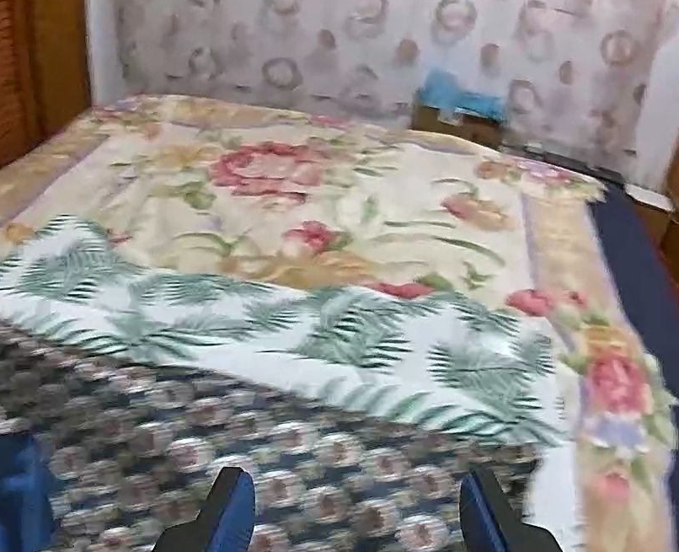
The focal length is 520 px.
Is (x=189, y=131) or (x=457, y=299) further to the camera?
(x=189, y=131)

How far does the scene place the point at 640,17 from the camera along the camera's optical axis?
4.836ft

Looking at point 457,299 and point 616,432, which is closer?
point 616,432

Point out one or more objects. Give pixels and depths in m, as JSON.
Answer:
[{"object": "floral bedspread", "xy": [328, 189], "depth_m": 1.035}]

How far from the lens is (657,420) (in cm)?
57.8

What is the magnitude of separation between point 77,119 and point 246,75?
0.884 m

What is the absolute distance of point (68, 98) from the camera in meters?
1.547

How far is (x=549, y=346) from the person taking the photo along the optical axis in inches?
26.58

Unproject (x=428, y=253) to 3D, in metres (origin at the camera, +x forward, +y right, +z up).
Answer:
(0.865, 0.148, 0.039)

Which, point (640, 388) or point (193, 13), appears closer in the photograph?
point (640, 388)

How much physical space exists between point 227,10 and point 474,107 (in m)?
1.015

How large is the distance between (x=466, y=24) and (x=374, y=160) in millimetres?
929

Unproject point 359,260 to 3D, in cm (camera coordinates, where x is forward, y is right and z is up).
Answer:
(82.0, 3.1, 2.4)

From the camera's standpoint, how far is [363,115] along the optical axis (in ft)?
6.468

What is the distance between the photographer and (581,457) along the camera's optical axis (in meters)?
0.514

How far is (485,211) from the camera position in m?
1.027

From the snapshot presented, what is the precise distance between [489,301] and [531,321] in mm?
78

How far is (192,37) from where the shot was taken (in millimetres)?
1911
